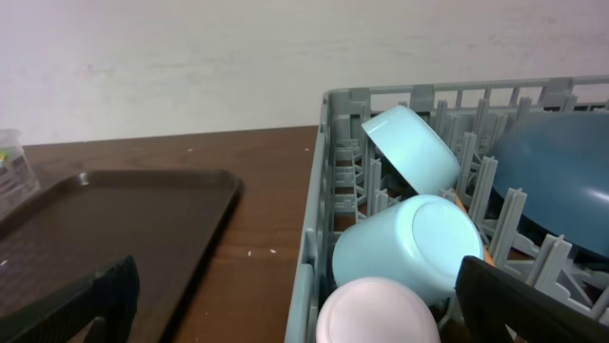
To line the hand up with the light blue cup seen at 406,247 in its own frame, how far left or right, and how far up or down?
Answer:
57 millimeters right, 37 millimeters down
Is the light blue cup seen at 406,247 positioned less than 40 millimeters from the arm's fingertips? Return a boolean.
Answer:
False
